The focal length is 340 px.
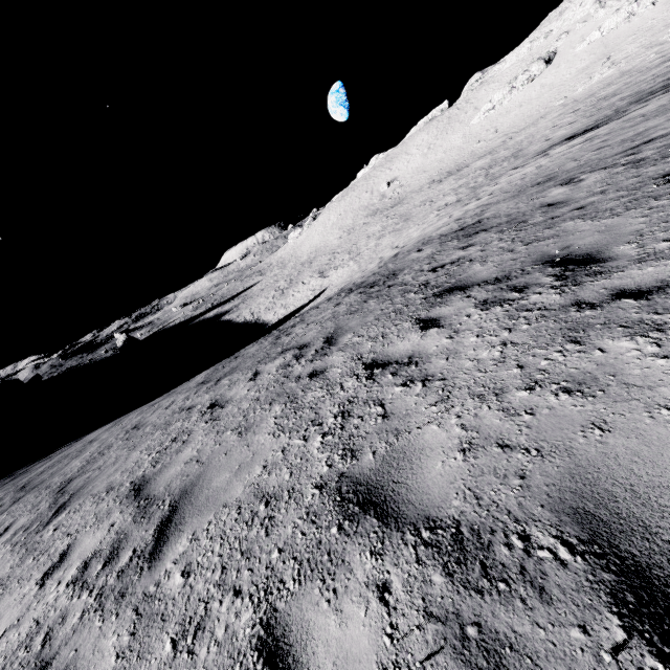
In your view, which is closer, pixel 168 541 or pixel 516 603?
pixel 516 603

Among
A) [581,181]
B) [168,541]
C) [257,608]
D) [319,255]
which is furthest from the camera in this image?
[319,255]

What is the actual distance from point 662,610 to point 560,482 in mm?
677

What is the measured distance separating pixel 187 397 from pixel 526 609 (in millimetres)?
9349

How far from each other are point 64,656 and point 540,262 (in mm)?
6717

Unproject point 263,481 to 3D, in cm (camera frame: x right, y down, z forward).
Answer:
(-76, 154, 353)

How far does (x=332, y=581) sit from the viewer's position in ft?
7.02

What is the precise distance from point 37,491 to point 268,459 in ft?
27.3

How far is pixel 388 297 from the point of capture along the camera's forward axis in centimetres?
761

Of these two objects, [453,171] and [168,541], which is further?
[453,171]

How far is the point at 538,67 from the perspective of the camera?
1955 inches

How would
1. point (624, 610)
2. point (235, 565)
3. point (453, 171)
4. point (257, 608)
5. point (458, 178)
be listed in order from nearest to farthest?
point (624, 610) < point (257, 608) < point (235, 565) < point (458, 178) < point (453, 171)

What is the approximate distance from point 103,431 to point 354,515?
1383 centimetres

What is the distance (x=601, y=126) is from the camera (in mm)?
16891

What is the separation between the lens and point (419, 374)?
12.5ft

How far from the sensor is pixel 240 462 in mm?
4148

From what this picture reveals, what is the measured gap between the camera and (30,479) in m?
10.4

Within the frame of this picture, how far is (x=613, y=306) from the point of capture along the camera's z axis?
3125 mm

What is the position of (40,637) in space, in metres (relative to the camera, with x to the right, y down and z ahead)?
(-2.77, 2.84, 3.15)

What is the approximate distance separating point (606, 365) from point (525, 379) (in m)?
0.56

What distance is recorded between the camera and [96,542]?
13.7ft

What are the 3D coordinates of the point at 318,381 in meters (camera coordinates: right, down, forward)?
(-0.25, 0.72, 5.18)

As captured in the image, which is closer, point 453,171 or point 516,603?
point 516,603
